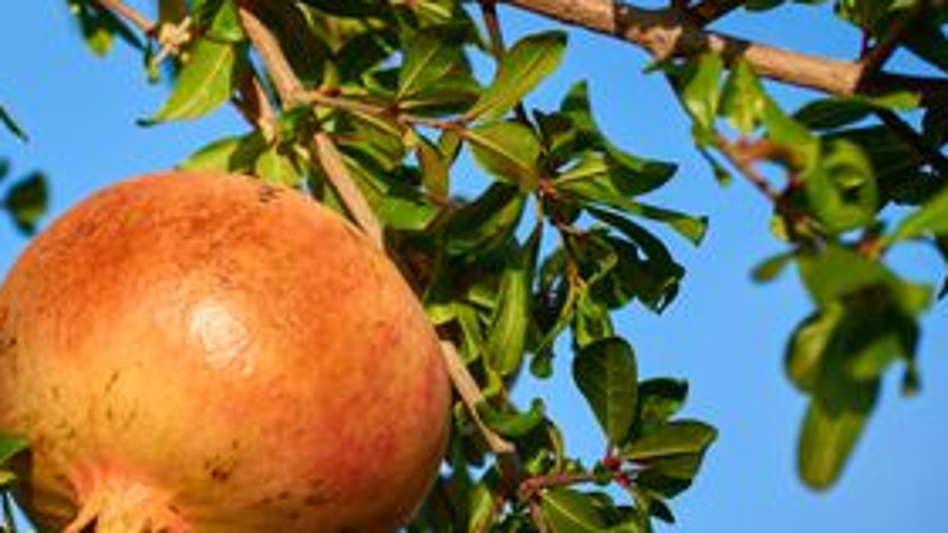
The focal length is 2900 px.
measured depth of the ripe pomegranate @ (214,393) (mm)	550
